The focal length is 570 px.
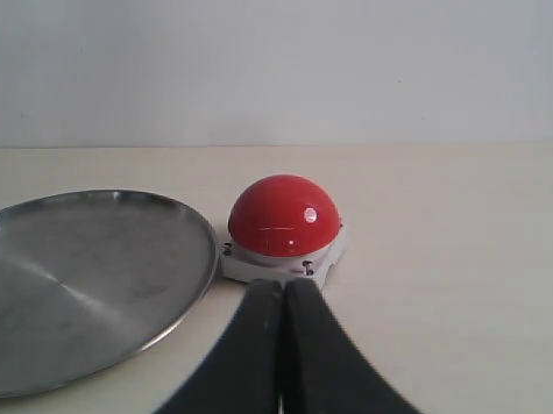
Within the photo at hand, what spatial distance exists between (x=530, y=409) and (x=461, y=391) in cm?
4.0

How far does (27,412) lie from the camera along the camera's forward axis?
1.230ft

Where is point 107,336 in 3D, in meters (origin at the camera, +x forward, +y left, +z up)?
(0.431, 0.123, -0.094)

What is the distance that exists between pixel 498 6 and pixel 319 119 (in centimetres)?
23.6

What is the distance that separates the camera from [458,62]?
0.650m

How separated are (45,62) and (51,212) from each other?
21.6cm

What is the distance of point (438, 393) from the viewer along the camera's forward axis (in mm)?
373

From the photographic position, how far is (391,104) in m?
0.685

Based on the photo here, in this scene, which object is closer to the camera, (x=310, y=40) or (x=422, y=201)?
(x=422, y=201)

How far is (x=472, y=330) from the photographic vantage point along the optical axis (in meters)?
0.420

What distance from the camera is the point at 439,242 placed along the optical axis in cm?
52.2

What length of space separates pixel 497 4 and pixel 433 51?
3.21 inches

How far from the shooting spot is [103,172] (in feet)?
2.239

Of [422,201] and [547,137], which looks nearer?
[422,201]

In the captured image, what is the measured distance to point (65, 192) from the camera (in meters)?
0.644

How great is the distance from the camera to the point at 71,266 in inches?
20.11

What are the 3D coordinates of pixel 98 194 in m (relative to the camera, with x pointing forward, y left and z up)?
(0.595, 0.183, 0.013)

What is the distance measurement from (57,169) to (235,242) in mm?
335

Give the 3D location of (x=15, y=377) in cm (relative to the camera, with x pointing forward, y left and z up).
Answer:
(39.8, 17.4, -11.3)

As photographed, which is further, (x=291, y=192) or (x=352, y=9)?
(x=352, y=9)

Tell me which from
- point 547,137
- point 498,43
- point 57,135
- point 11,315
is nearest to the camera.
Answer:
point 11,315

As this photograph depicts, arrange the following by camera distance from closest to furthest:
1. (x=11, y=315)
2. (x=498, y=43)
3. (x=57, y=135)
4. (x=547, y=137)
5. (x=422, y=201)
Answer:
(x=11, y=315)
(x=422, y=201)
(x=498, y=43)
(x=547, y=137)
(x=57, y=135)

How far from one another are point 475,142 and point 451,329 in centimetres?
35.3
